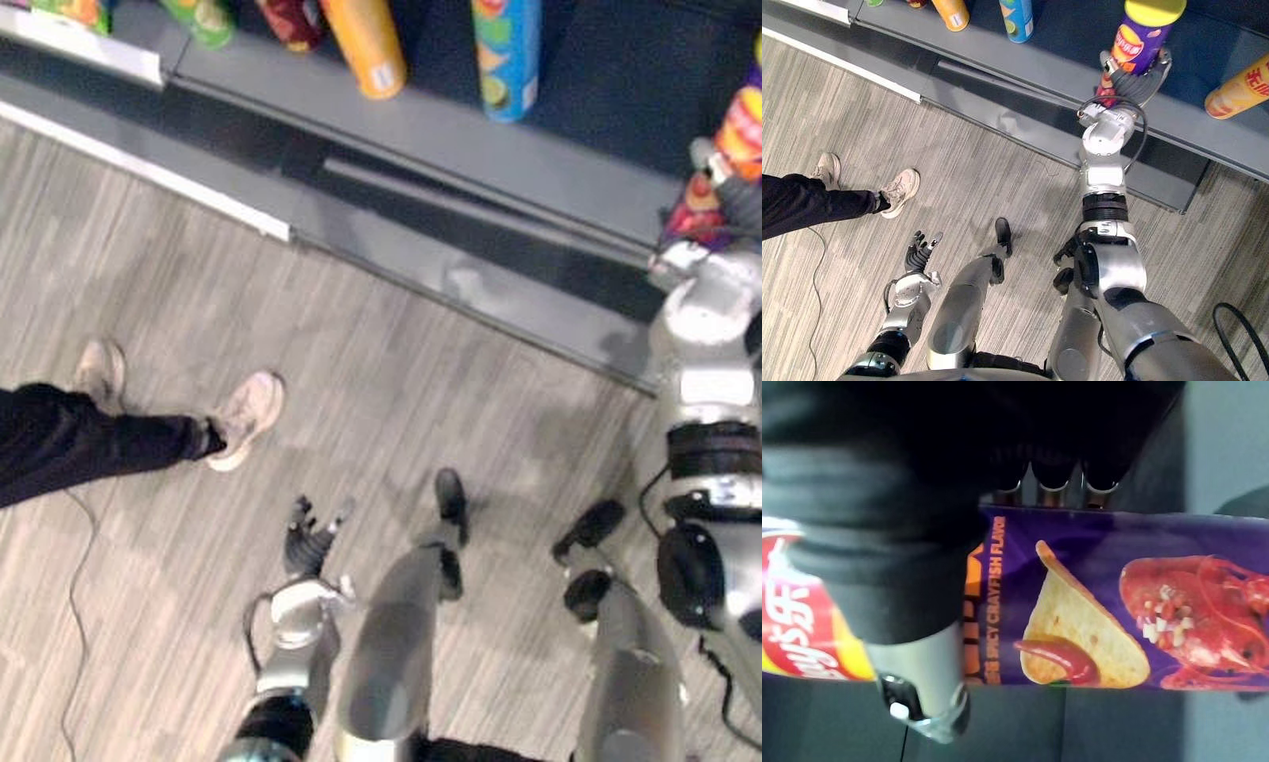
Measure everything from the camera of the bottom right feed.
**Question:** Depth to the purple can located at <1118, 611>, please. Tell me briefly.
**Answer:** From the viewpoint of this photo, the purple can located at <1118, 611> is 79 mm away.

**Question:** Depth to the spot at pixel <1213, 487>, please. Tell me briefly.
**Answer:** From the viewpoint of this photo, the spot at pixel <1213, 487> is 167 mm away.

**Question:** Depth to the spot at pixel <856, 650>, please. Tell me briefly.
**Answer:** From the viewpoint of this photo, the spot at pixel <856, 650> is 82 mm away.

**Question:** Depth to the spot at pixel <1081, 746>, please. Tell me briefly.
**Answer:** From the viewpoint of this photo, the spot at pixel <1081, 746> is 278 mm away.

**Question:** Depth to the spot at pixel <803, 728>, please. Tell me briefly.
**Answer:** From the viewpoint of this photo, the spot at pixel <803, 728> is 307 mm away.

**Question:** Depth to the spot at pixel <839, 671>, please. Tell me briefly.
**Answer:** From the viewpoint of this photo, the spot at pixel <839, 671> is 84 mm away.

